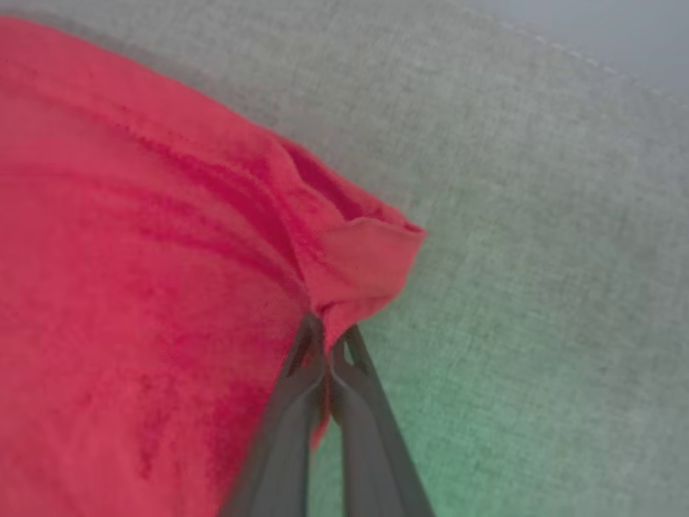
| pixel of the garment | <355, 266> |
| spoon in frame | No |
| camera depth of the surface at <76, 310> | 10.8 cm |
